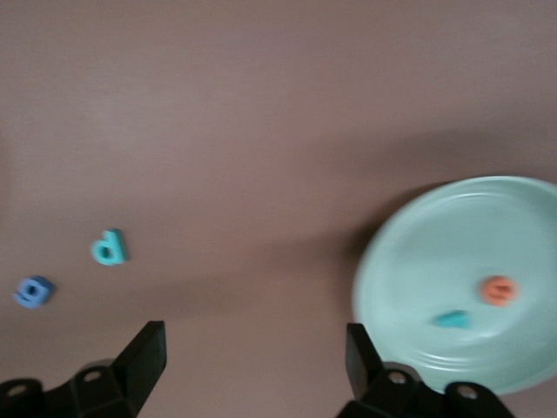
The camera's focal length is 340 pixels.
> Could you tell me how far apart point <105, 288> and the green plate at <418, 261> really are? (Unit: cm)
29.0 cm.
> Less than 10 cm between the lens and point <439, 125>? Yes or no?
No.
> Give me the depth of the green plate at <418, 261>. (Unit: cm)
28.9 cm.
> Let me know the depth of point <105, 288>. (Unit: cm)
32.2 cm.
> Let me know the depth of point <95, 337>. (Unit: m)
0.337 m.
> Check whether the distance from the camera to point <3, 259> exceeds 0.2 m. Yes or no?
Yes.
